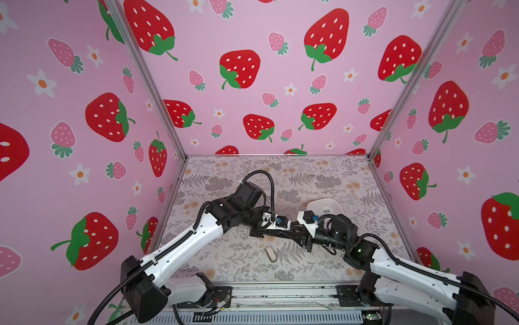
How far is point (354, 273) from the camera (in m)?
0.809
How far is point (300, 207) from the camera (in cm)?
101.0
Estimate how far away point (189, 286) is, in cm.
57.5
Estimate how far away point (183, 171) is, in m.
1.178
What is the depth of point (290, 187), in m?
1.090
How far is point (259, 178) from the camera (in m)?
1.132
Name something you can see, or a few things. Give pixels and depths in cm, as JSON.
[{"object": "beige eraser block", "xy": [269, 251], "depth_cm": 84.3}]
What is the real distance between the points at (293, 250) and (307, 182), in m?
0.393
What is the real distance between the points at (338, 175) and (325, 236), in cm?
59.5
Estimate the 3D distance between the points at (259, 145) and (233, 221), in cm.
76.0
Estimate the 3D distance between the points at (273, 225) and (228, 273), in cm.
39.2
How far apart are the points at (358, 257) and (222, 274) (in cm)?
53.5
